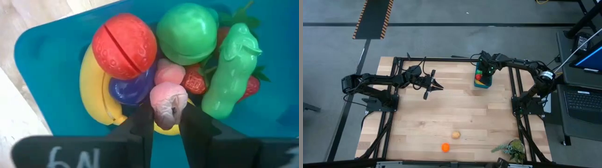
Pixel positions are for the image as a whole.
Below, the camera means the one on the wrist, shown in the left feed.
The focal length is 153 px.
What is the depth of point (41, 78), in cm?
10.3
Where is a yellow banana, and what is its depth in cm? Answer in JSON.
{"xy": [94, 95], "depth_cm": 13.1}
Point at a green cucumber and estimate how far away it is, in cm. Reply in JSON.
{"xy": [229, 70], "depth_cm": 12.0}
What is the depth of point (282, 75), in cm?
11.8
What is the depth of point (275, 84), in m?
0.12
